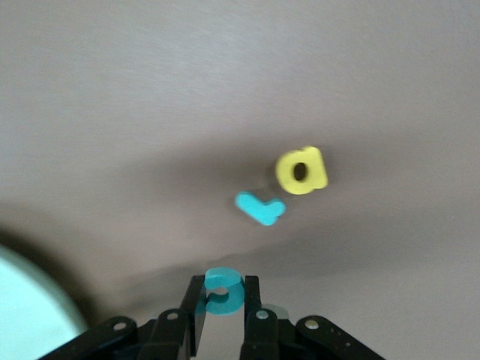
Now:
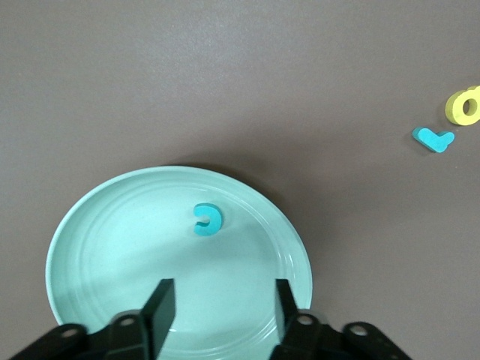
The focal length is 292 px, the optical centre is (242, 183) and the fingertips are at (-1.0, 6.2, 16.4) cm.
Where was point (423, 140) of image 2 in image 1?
[246, 209]
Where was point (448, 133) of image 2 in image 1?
[277, 203]
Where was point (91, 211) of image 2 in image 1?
out of view
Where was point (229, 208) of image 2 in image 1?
out of view
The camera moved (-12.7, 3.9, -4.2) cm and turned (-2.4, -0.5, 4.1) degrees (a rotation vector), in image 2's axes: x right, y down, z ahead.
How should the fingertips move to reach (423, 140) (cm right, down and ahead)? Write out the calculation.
Match in image 1: (246, 209)
Lens distortion: small
Corrected for the turn = (246, 209) rotated by (2.4, 0.5, -4.1) degrees = (250, 196)
Disparity in x = 250 - 423 = -173 px
Pixels from centre = 250 - 242 = 8 px
Depth = (focal length * move right - pixels from centre * move ahead) / disparity = (292 * (-12.7) - 8 * (-4.2)) / (-173) = (-3708.4 - (-33.6)) / (-173) = -3674.8 / (-173) = 21.2 cm
Right of the camera ~ 13.3 cm
Down from the camera ~ -3.2 cm
Offset = (right, down, depth) - fingertips = (13.3, -3.2, 21.2) - (-1.0, 6.2, 16.4) = (14.3, -9.4, 4.8) cm
Between the fingers? no
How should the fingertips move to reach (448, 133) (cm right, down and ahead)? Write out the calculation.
Match in image 1: (277, 203)
Lens distortion: small
Corrected for the turn = (277, 203) rotated by (2.4, 0.5, -4.1) degrees = (280, 188)
Disparity in x = 280 - 448 = -168 px
Pixels from centre = 280 - 242 = 38 px
Depth = (focal length * move right - pixels from centre * move ahead) / disparity = (292 * (-12.7) - 38 * (-4.2)) / (-168) = (-3708.4 - (-159.6)) / (-168) = -3548.8 / (-168) = 21.1 cm
Right of the camera ~ 15.1 cm
Down from the camera ~ -3.6 cm
Offset = (right, down, depth) - fingertips = (15.1, -3.6, 21.1) - (-1.0, 6.2, 16.4) = (16.1, -9.8, 4.7) cm
Between the fingers? no
